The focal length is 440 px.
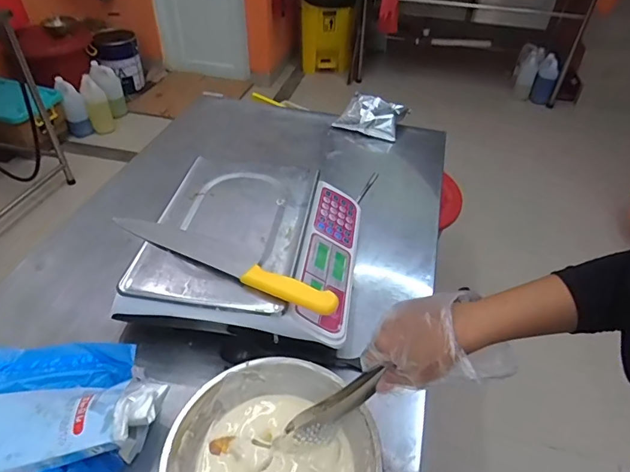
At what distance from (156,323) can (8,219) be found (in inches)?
75.29

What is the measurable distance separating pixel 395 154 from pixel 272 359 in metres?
0.68

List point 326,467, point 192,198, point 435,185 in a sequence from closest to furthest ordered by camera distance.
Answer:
point 326,467 → point 192,198 → point 435,185

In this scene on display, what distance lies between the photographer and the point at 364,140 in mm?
1125

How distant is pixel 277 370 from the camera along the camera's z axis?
568 mm

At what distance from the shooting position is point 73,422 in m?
0.49

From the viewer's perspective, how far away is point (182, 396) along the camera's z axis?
1.941ft

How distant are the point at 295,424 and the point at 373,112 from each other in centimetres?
82.0

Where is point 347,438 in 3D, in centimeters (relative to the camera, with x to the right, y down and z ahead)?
(3.8, 23.7, 52.3)

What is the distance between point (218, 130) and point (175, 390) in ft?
2.29

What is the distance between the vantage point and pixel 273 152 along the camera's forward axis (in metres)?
1.09

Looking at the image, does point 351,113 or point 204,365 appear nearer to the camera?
point 204,365

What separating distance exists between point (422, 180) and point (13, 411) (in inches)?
33.34

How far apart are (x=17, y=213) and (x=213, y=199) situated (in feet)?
6.19

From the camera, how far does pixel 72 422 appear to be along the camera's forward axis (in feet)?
1.62

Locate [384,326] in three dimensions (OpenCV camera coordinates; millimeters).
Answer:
(70, 92, 449)

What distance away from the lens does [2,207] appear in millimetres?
2077

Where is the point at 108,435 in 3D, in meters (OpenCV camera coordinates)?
(-0.219, 0.211, 0.481)

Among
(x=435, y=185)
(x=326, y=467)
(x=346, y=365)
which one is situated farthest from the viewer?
(x=435, y=185)

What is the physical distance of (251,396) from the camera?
0.57m

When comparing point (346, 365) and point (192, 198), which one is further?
point (192, 198)

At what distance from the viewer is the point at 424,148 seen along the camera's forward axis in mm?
1085

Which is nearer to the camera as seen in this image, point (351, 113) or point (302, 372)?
point (302, 372)
